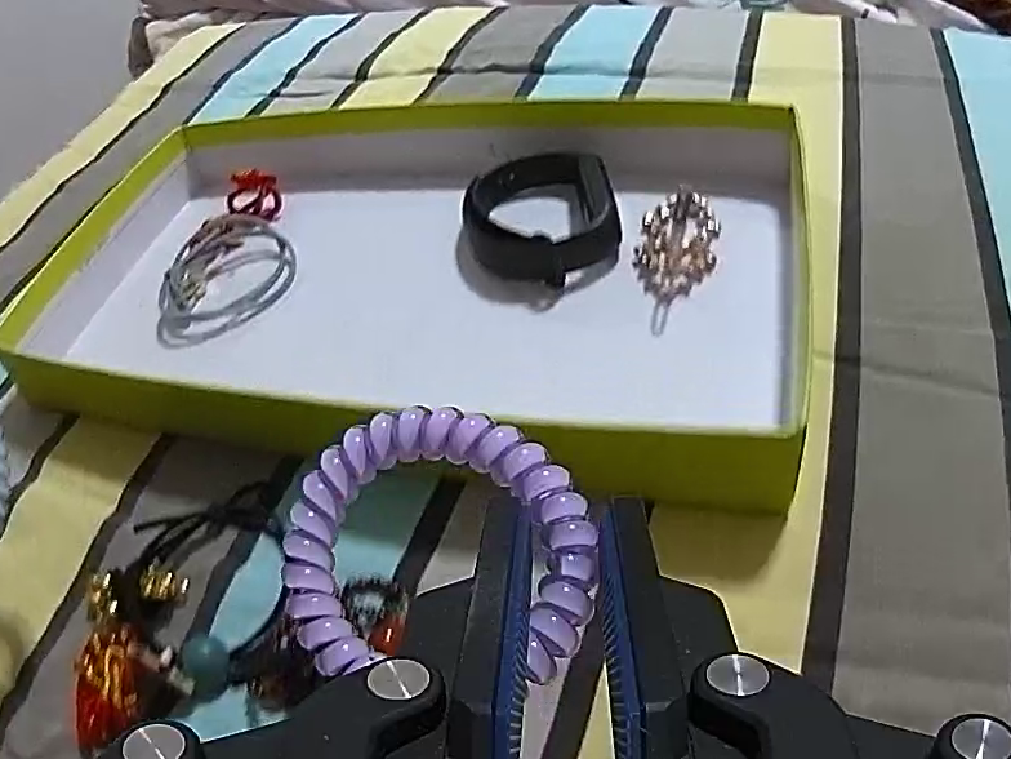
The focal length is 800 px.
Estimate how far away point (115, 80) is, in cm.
128.7
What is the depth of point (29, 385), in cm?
24.8
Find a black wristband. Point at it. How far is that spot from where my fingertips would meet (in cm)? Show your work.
Where the fingertips would meet: at (562, 544), depth ≈ 12.9 cm
Black wristband: at (515, 253), depth ≈ 26.1 cm
Ahead = object depth - fingertip depth = 26.1 - 12.9 = 13.2 cm
Right of the fingertips ≈ -1.5 cm
Down from the fingertips ≈ -6.0 cm
Straight-line distance = √(ahead² + right² + down²) = √(13.2² + (-1.5)² + (-6.0)²) = 14.6 cm
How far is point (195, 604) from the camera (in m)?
0.193
